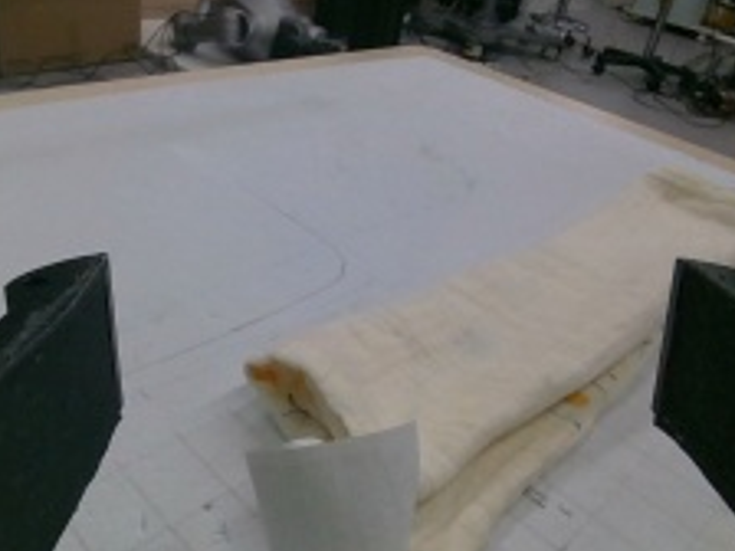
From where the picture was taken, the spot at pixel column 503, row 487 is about 21.0 cm away.
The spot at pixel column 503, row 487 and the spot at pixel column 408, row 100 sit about 36.8 cm from each other.
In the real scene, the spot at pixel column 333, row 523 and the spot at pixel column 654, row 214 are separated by 27.1 cm, point to point.
